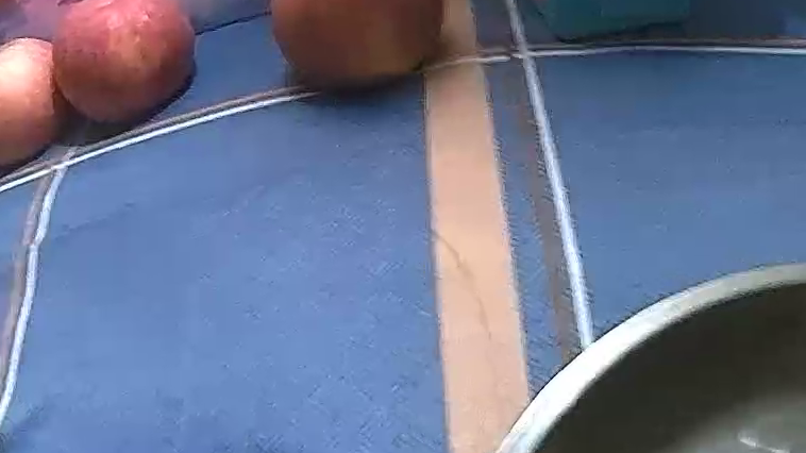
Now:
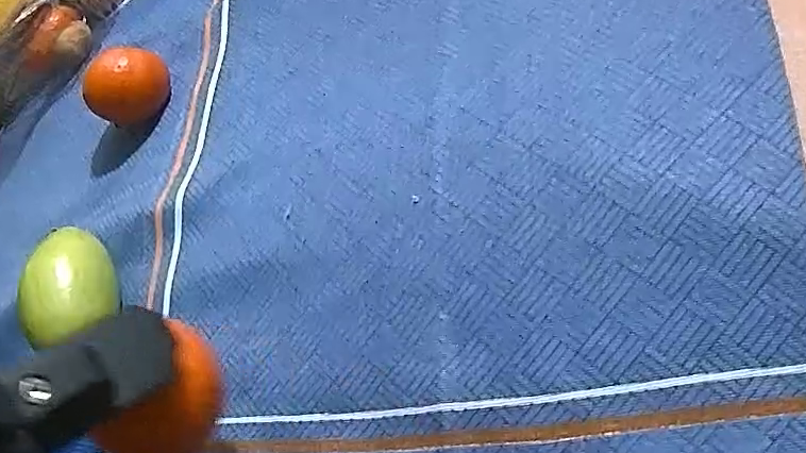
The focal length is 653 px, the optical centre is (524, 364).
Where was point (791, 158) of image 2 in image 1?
[436, 446]
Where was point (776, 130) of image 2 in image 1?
[427, 420]
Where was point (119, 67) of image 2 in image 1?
out of view
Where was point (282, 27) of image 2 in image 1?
[74, 284]
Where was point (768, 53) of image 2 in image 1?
[430, 352]
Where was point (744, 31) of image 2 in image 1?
[414, 331]
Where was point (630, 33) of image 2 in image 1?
[327, 332]
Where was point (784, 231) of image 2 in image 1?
out of view
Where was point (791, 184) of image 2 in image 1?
out of view
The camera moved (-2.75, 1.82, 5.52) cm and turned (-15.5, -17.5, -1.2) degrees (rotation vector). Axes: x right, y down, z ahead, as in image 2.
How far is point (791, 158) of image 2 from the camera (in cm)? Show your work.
Match in image 1: (436, 446)
Lens distortion: too large to triangulate
Depth by eye ≈ 13.4 cm
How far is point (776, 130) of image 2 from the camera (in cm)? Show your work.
Match in image 1: (427, 420)
Lens distortion: too large to triangulate
Depth by eye ≈ 13.6 cm
